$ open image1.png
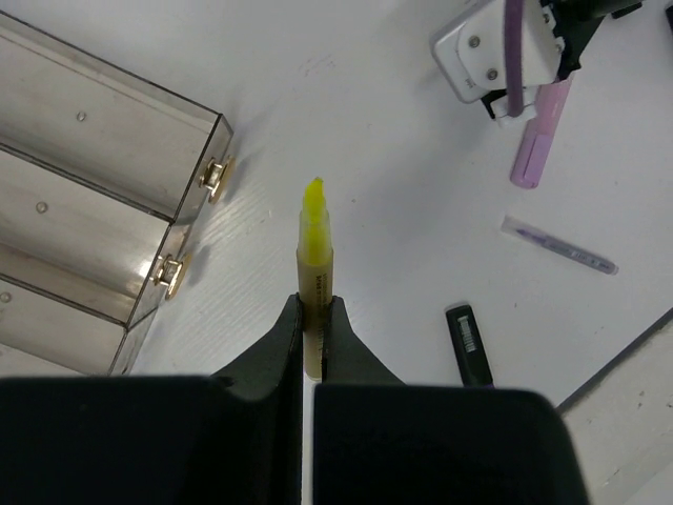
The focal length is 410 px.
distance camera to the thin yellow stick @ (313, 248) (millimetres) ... 115
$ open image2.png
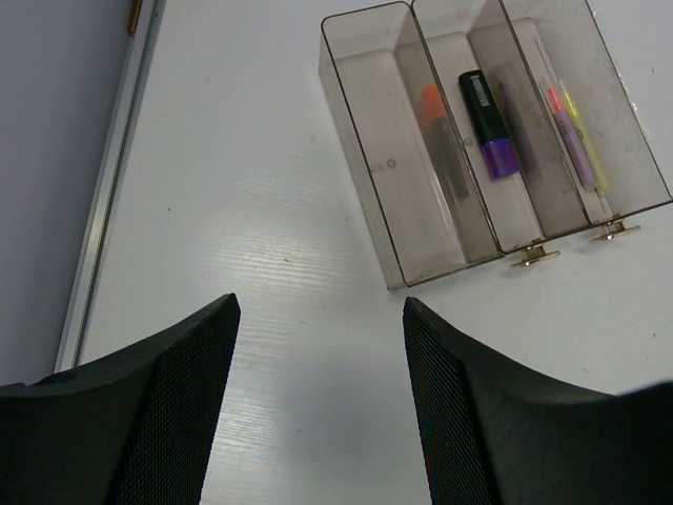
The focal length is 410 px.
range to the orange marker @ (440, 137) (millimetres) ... 351
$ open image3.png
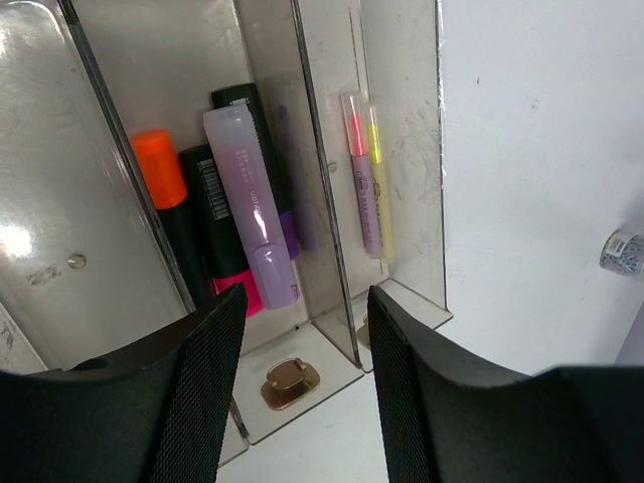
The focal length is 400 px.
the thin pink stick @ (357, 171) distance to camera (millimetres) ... 262
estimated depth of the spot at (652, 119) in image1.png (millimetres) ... 372
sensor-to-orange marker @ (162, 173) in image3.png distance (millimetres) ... 181
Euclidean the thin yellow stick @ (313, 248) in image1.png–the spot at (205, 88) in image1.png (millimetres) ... 266
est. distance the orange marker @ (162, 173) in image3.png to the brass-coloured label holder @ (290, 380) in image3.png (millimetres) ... 149
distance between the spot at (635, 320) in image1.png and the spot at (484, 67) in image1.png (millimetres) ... 326
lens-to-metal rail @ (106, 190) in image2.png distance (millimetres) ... 361
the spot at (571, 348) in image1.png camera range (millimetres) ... 390
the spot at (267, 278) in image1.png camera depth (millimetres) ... 349
